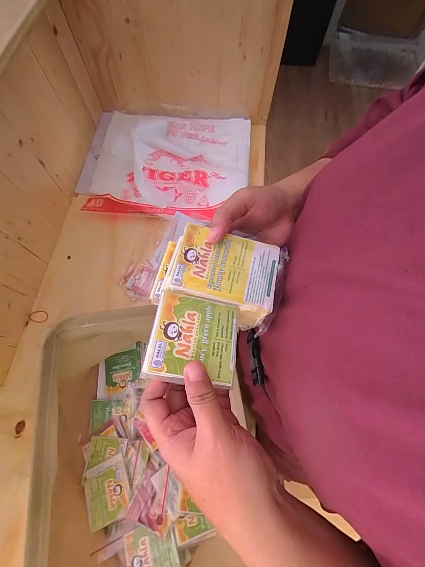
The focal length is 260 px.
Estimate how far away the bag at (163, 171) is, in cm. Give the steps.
Edge pixels: (85, 161), (248, 169)
Actual span ≈ 41.9 cm
Apparent span = sqrt((248 - 85)^2 + (169 - 161)^2) = 163 px
Depth = focal length * actual span / apparent span = 260 * 41.9 / 163 = 66.8 cm
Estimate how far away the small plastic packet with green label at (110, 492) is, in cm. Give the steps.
Edge pixels: (120, 453), (92, 532)
Actual span ≈ 12.8 cm
Apparent span = sqrt((120 - 92)^2 + (532 - 453)^2) = 84 px
Depth = focal length * actual span / apparent span = 260 * 12.8 / 84 = 39.6 cm
